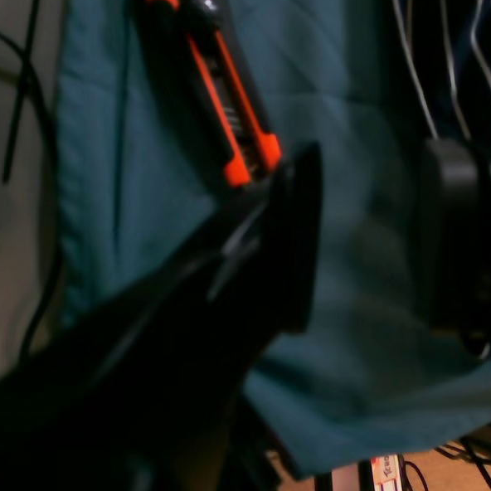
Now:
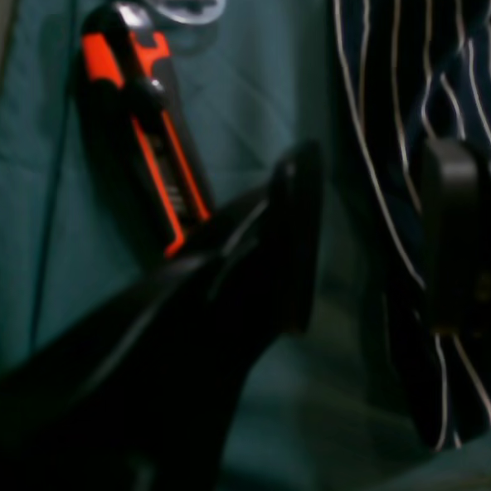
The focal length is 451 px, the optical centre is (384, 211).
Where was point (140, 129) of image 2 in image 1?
[196, 50]
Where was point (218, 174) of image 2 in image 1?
[271, 96]
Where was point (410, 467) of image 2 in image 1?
[454, 375]
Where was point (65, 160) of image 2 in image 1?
[130, 79]
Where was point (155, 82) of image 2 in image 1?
[208, 2]
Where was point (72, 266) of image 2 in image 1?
[143, 180]
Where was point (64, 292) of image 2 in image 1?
[137, 203]
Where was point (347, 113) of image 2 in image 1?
[395, 36]
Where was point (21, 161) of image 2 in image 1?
[91, 79]
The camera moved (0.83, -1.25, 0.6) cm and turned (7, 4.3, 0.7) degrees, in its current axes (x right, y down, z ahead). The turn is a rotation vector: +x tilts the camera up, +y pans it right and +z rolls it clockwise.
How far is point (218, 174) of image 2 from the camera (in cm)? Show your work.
Same point in image 1: (271, 96)
Lens distortion: small
Corrected for the turn = (271, 96) rotated by (-7, -4.3, -0.7) degrees = (236, 153)
Disparity in y = 153 - 174 = -21 px
Pixels from centre = 153 - 211 = -58 px
Depth = (focal length · move down - pixels from centre · move ahead) / disparity = (451 · (-1.25) - (-58) · 0.6) / (-21) = (-563.75 - (-34.8)) / (-21) = -528.95 / (-21) = 25.2 cm
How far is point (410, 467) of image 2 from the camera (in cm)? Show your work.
Same point in image 1: (454, 375)
Lens distortion: small
Corrected for the turn = (454, 375) rotated by (-7, -4.3, -0.7) degrees = (425, 438)
Disparity in y = 438 - 467 = -29 px
Pixels from centre = 438 - 211 = 227 px
Depth = (focal length · move down - pixels from centre · move ahead) / disparity = (451 · (-1.25) - 227 · 0.6) / (-29) = (-563.75 - 136.2) / (-29) = -699.95 / (-29) = 24.1 cm
